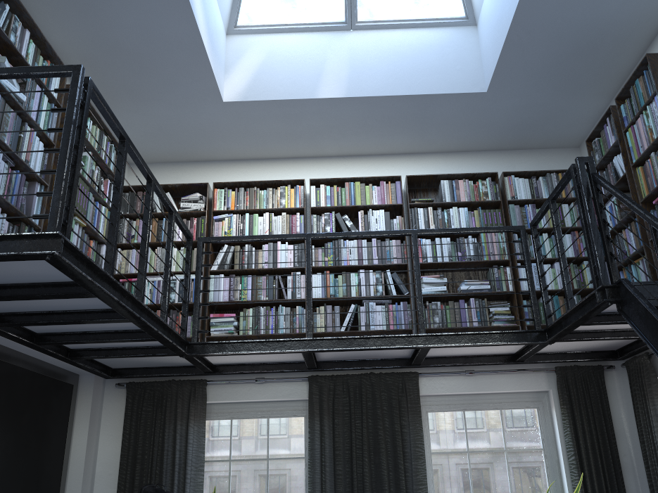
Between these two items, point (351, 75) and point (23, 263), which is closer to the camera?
point (23, 263)

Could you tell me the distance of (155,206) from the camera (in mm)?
5768

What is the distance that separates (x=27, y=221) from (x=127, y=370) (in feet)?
7.22

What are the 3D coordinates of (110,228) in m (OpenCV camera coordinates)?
(-1.12, -0.10, 3.23)

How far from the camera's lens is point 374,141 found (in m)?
5.91

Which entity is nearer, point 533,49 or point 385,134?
point 533,49

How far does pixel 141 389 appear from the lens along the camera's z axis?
5.37 m

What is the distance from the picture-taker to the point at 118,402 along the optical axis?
17.8 ft

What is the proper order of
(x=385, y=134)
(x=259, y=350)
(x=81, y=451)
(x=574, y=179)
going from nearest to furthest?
(x=574, y=179)
(x=259, y=350)
(x=81, y=451)
(x=385, y=134)

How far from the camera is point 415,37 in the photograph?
539 centimetres

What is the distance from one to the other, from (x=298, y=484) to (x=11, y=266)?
3.29m

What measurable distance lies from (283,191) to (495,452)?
2.93 m

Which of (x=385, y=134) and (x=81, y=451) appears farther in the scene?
(x=385, y=134)

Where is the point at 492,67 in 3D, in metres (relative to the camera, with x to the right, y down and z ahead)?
(1.32, -1.45, 4.95)

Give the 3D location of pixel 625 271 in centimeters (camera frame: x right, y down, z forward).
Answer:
(226, 19, 472)

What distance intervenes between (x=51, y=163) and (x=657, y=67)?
157 inches

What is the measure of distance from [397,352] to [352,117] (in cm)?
208

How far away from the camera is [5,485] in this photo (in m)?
4.10

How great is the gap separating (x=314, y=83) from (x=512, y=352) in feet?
9.35

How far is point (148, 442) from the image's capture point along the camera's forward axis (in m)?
5.23

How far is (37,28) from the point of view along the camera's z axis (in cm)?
375

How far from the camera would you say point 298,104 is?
5.29 metres

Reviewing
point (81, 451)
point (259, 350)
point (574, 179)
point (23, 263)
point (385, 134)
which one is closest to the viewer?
point (23, 263)
